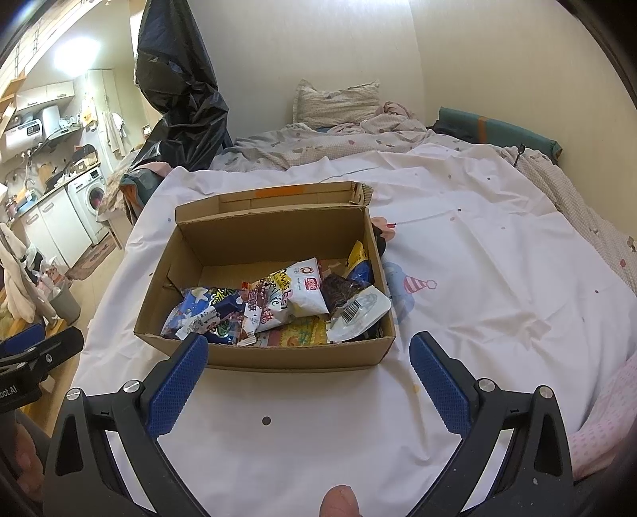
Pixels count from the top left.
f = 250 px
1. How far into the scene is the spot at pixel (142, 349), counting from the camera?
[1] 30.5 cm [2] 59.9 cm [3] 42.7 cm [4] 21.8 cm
[1] 30.5 cm
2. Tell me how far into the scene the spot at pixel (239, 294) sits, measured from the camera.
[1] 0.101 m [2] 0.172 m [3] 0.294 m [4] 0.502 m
[3] 0.294 m
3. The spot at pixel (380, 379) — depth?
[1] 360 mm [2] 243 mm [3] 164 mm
[2] 243 mm
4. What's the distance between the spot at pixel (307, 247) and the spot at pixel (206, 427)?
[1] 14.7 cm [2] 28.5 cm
[2] 28.5 cm
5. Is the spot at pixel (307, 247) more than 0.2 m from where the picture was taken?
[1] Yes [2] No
[1] Yes
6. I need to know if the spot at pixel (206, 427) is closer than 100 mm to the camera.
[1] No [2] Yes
[1] No
